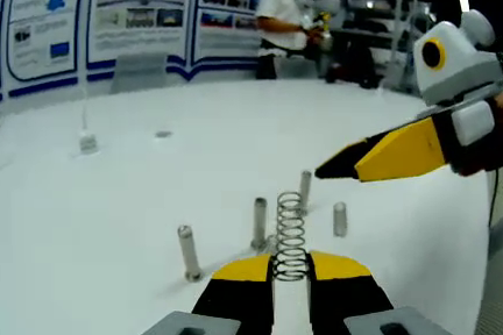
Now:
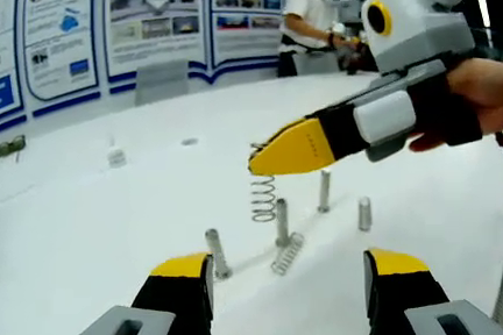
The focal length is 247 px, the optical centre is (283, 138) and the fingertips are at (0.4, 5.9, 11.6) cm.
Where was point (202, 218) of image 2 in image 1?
[173, 212]
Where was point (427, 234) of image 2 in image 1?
[404, 242]
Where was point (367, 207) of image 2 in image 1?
[342, 213]
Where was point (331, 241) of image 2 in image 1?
[307, 245]
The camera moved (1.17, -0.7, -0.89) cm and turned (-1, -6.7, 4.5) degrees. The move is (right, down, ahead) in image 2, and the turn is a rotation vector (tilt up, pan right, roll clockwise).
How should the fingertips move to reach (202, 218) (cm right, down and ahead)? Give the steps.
Match in image 1: (173, 212)
Lens distortion: too large to triangulate
Depth ~ 29.6 cm
Right of the camera ~ -10.5 cm
Down from the camera ~ 10.3 cm
From the fingertips = (right, down, depth) - fingertips = (-10.5, 10.3, 29.6) - (0.4, 5.9, 11.6) = (-10.9, 4.4, 18.0) cm
Between the fingers? no
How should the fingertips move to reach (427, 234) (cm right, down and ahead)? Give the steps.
Match in image 1: (404, 242)
Lens distortion: too large to triangulate
Depth ~ 24.5 cm
Right of the camera ~ 17.5 cm
Down from the camera ~ 11.6 cm
From the fingertips = (right, down, depth) - fingertips = (17.5, 11.6, 24.5) - (0.4, 5.9, 11.6) = (17.1, 5.7, 12.9) cm
Between the fingers? no
